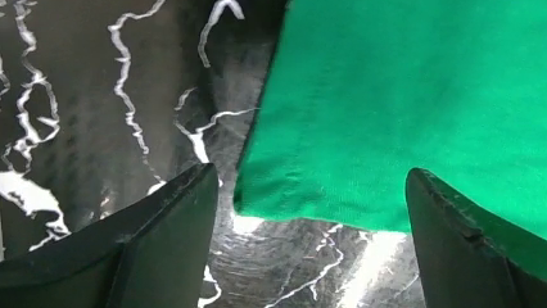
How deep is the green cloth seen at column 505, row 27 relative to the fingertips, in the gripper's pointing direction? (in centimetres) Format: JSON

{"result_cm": 3.0}

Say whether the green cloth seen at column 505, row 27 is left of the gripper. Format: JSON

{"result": false}

